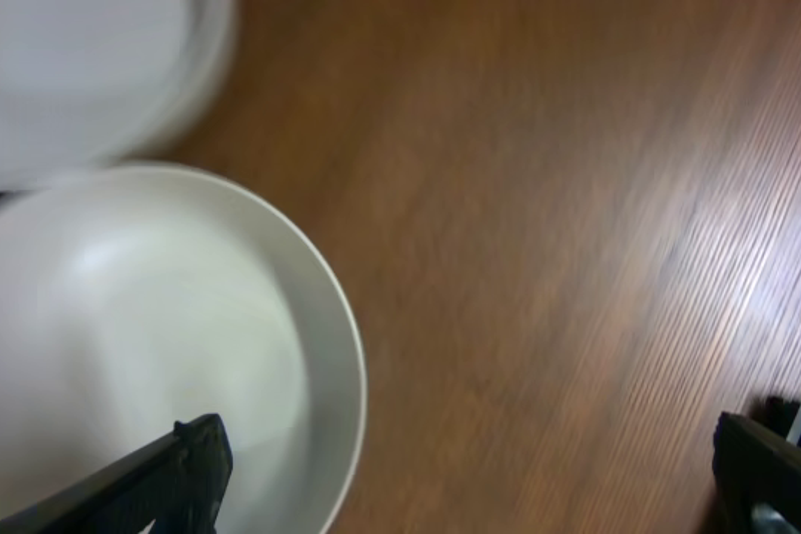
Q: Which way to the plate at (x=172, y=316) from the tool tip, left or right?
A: left
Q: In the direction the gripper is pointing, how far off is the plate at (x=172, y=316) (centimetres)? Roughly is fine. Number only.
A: 14
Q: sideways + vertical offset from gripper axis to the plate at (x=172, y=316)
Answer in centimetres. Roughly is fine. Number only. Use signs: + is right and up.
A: -15, -6
